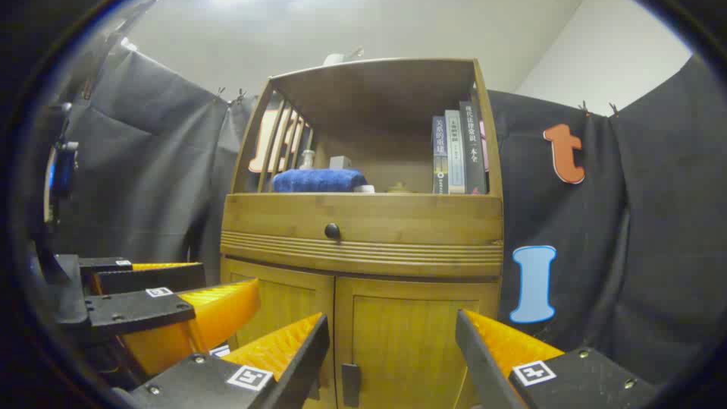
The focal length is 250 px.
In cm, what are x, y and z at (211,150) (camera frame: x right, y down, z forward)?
(-62.3, -25.3, 82.8)

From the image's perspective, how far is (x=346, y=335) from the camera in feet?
1.153

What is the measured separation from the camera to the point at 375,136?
32.18 inches

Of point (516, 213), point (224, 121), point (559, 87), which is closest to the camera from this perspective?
point (516, 213)

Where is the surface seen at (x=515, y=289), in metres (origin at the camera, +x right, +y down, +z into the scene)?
(0.470, 0.300, 0.605)

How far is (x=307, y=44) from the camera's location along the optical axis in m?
1.442

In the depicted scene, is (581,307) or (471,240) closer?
(471,240)

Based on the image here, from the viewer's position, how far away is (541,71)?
1383mm

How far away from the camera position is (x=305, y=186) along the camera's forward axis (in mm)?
443

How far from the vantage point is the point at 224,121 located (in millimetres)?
906

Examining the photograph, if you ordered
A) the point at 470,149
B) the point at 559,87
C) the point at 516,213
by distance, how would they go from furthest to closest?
the point at 559,87
the point at 516,213
the point at 470,149

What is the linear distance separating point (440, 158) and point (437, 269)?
0.294 meters

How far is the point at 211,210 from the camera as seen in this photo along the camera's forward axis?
2.594ft

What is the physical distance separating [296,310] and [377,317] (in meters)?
0.143

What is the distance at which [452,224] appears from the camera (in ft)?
1.120

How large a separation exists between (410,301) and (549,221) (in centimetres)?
61.2

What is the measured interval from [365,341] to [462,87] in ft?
2.271

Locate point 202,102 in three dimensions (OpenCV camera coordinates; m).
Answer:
(-0.720, -0.513, 0.799)

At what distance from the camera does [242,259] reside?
16.61 inches

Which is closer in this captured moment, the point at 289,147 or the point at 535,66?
the point at 289,147

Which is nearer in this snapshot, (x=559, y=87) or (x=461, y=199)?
(x=461, y=199)

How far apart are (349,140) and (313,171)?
43.2 centimetres

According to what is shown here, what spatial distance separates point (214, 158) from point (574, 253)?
4.529 ft
